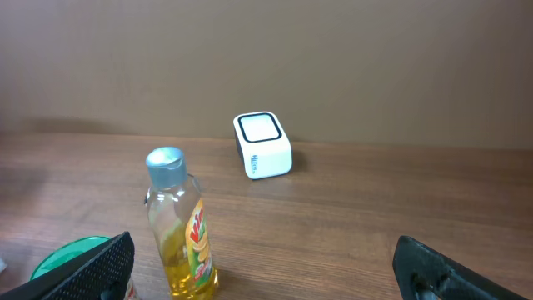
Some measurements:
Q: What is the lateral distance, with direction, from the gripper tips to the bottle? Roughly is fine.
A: 7 centimetres left
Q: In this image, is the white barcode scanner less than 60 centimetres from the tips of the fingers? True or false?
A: true
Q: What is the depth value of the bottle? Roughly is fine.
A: 23 centimetres
